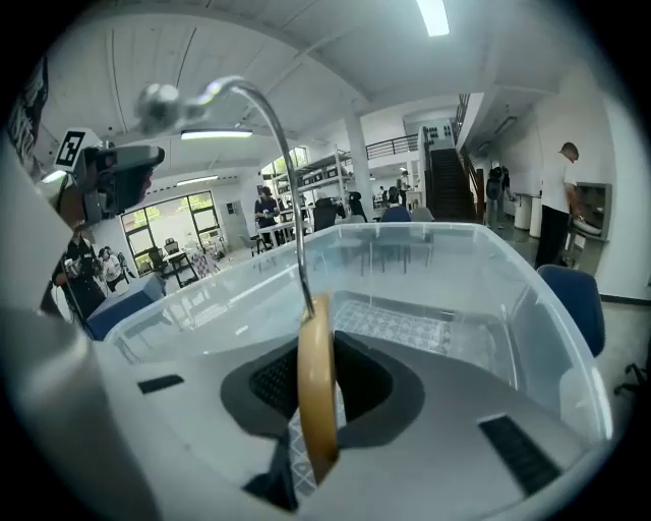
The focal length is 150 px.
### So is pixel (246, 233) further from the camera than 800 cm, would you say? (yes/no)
No.

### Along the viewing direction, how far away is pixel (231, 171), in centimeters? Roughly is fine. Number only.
424

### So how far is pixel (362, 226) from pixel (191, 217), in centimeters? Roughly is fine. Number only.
644

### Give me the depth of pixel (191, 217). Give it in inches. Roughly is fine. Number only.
172

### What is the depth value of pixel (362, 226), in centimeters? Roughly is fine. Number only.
47

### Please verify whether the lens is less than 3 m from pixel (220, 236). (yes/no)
No.

